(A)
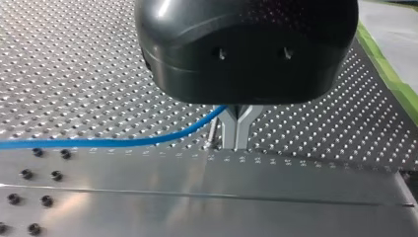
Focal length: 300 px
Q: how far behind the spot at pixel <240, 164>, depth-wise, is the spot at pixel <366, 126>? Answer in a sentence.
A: The depth gap between the spot at pixel <240, 164> and the farther spot at pixel <366, 126> is 90 millimeters.
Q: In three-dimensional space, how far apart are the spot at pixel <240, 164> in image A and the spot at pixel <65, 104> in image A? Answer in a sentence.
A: The vector from the spot at pixel <240, 164> in image A to the spot at pixel <65, 104> in image A has a length of 245 millimeters.
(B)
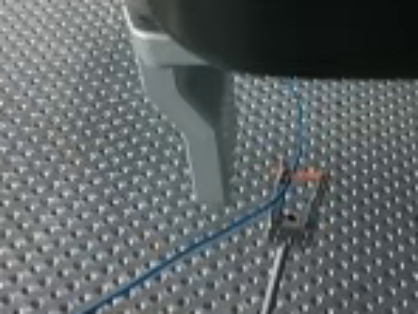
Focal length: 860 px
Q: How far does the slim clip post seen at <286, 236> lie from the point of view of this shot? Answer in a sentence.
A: Seen from the camera, the slim clip post seen at <286, 236> lies at a depth of 540 millimeters.
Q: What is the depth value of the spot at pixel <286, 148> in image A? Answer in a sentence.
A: Relative to the camera, the spot at pixel <286, 148> in image A sits at a depth of 401 millimeters.
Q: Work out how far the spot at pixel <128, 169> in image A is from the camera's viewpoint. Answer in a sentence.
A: The scene depth at the spot at pixel <128, 169> in image A is 341 millimeters.
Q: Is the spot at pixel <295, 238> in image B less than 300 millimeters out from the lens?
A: no
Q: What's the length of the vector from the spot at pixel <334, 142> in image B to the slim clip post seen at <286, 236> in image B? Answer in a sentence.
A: The straight-line distance between the spot at pixel <334, 142> in image B and the slim clip post seen at <286, 236> in image B is 281 millimeters.
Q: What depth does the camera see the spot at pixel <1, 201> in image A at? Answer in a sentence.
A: The spot at pixel <1, 201> in image A sits 292 millimeters from the camera.
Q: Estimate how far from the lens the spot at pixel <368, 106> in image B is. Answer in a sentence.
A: Measured from the camera, the spot at pixel <368, 106> in image B is 856 millimeters away.
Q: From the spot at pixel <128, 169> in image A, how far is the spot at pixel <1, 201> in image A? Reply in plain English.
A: Straight-line distance, the spot at pixel <128, 169> in image A to the spot at pixel <1, 201> in image A: 123 millimeters.
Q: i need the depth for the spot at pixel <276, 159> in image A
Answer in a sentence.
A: The distance between the camera and the spot at pixel <276, 159> in image A comes out to 385 millimeters.
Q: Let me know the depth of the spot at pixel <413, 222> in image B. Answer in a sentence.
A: Measured from the camera, the spot at pixel <413, 222> in image B is 735 millimeters away.
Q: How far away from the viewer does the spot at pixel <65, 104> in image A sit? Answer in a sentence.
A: The scene depth at the spot at pixel <65, 104> in image A is 400 millimeters.
